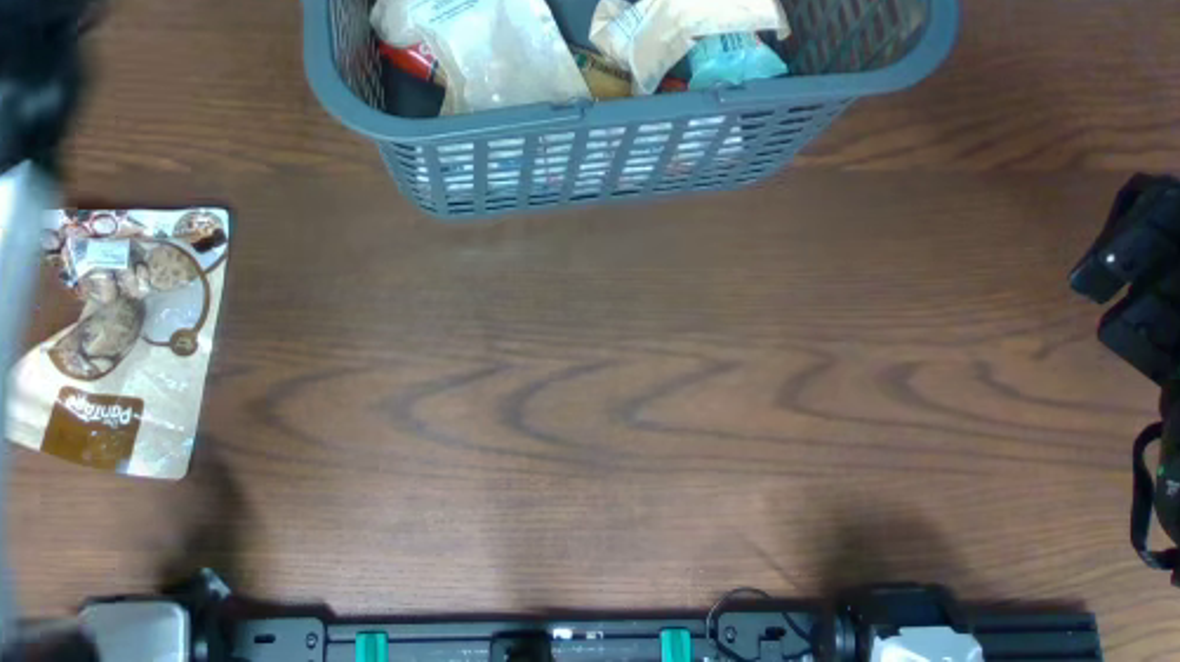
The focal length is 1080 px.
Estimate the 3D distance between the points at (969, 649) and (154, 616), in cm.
49.5
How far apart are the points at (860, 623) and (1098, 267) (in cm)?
31.6
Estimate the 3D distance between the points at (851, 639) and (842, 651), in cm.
1.0
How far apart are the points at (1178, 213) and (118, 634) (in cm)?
55.4
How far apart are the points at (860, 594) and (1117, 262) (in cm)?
32.6
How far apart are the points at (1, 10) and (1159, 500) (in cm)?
49.0
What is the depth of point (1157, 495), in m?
0.39
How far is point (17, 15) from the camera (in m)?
0.45
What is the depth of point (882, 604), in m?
0.70
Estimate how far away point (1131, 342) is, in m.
0.47
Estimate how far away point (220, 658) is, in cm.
72.8
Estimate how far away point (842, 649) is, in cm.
70.3
